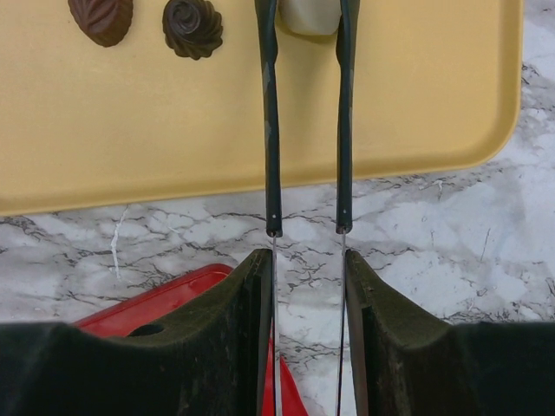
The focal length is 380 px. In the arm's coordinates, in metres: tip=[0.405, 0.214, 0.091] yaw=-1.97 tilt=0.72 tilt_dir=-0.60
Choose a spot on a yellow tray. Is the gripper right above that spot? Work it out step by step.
Yellow tray: at (94, 126)
Where the gripper would land: (292, 222)
Offset right in the image: about -0.100 m
Offset up in the image: about 0.054 m
Image right, in the arm's axes = (cos(yaw), sin(yaw)) = (cos(-1.97), sin(-1.97)) = (-0.389, -0.921)
Image up, in the arm's axes = (-sin(yaw), cos(yaw)) = (0.921, -0.389)
Move = offset right * image right + offset up * image up = -0.100 * (-0.389, -0.921) + 0.054 * (0.921, -0.389) = (0.089, 0.071) m
Target = tip + move = (0.405, 0.214) + (0.089, 0.071) = (0.494, 0.285) m
Distance to move = sqrt(0.089^2 + 0.071^2) = 0.114 m
Lined up (within 0.02 m)? 0.114 >= 0.02, so no
